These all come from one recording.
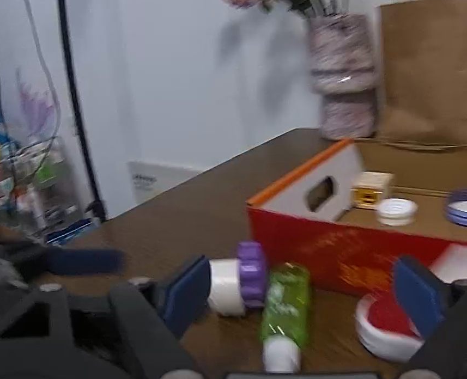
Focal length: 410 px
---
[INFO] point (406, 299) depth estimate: 11 cm
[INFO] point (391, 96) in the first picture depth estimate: 71 cm
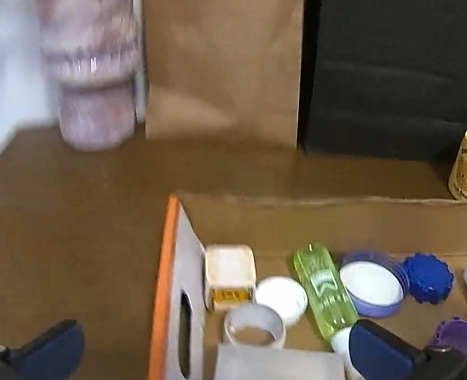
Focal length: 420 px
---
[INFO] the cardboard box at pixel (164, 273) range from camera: 26 cm
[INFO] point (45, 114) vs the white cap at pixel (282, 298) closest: the white cap at pixel (282, 298)
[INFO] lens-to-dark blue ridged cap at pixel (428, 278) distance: 34 cm
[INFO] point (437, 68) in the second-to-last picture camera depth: 62 cm
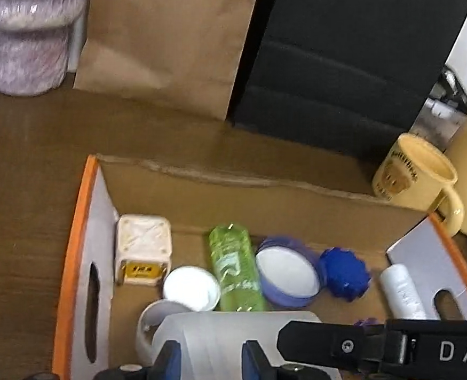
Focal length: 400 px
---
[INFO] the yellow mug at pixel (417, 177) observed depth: 45 cm
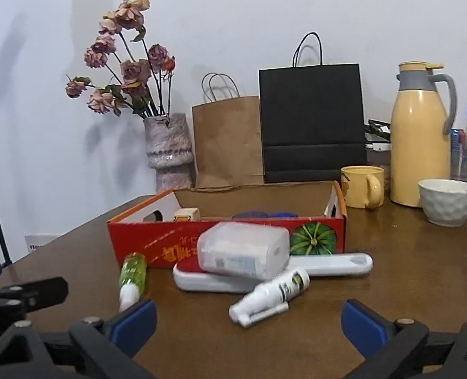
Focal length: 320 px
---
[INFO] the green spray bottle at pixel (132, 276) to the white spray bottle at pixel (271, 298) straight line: 17 cm
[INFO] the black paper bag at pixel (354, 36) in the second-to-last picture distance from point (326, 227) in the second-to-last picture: 25 cm
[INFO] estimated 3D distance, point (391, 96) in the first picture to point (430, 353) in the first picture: 73 cm
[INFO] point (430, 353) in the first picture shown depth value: 6 cm
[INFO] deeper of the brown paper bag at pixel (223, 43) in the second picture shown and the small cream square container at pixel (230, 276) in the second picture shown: the brown paper bag
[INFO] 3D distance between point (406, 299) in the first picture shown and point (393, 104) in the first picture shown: 68 cm
